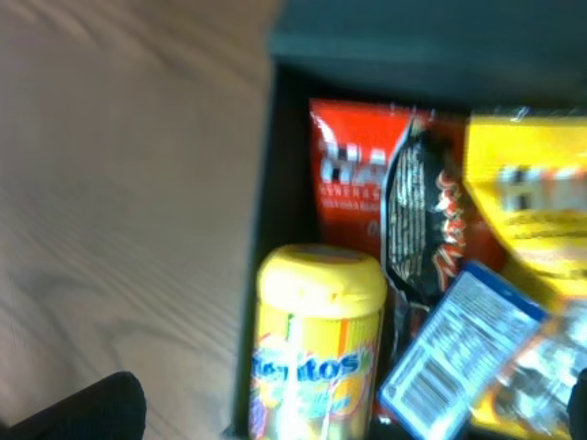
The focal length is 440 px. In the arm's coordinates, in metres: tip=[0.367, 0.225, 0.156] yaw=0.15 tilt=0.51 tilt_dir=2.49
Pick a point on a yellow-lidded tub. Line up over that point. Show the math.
Yellow-lidded tub: at (322, 285)
Going straight down, the gripper lands at: (440, 308)
Offset right in the picture ≈ -0.042 m
Offset up in the picture ≈ 0.011 m
Picture right, in the arm's axes = (cos(yaw), sin(yaw)) = (cos(0.15), sin(0.15)) = (0.989, 0.149)
Picture up, in the arm's axes = (-sin(yaw), cos(yaw)) = (-0.149, 0.989)
Move = offset right × picture right + offset up × picture up = -0.042 × (0.989, 0.149) + 0.011 × (-0.149, 0.989) = (-0.043, 0.005) m
New position = tip + move = (0.367, 0.225) + (-0.043, 0.005) = (0.324, 0.230) m
Distance to move = √((-0.043)² + 0.005²) = 0.043 m
Lined up already (within 0.02 m)? 0.043 ≥ 0.02, so no
